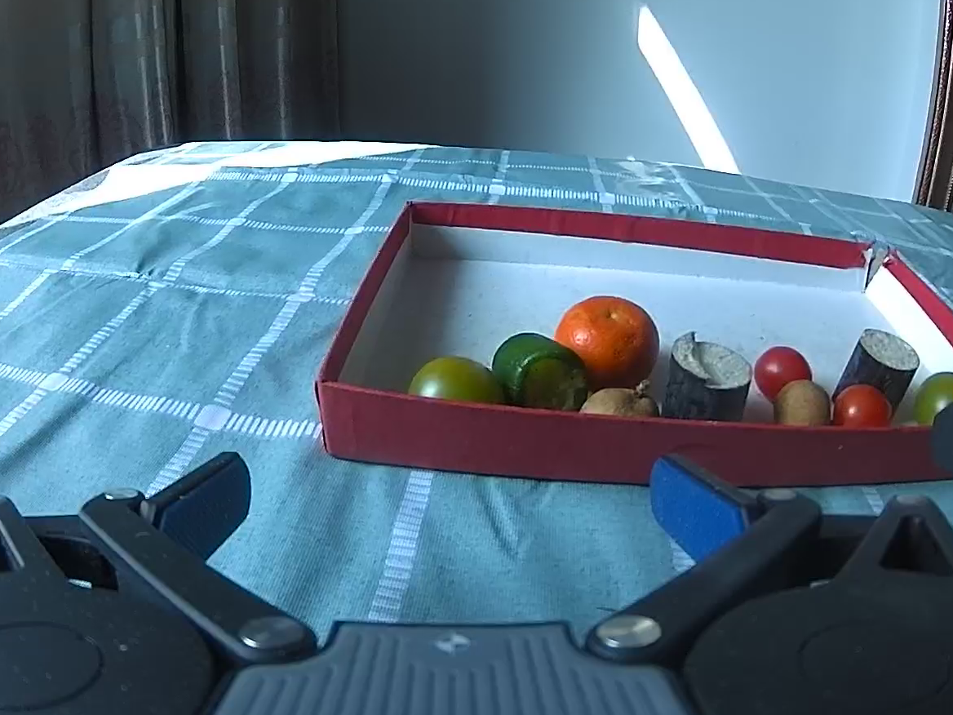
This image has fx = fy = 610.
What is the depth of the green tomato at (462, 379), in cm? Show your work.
True size ≈ 3.0 cm
Edge pixels: (415, 374), (499, 383)
Size in pixels = sqrt((499 - 415)^2 + (383 - 374)^2) = 84 px
Distance = focal length * true size / size in pixels = 610 * 3.0 / 84 = 21.8 cm
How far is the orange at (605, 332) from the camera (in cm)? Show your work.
True size ≈ 4.2 cm
Edge pixels: (583, 300), (640, 382)
Size in pixels = sqrt((640 - 583)^2 + (382 - 300)^2) = 100 px
Distance = focal length * true size / size in pixels = 610 * 4.2 / 100 = 25.6 cm
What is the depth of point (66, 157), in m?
0.767
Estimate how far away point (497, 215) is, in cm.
36.2
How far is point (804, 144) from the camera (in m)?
0.976
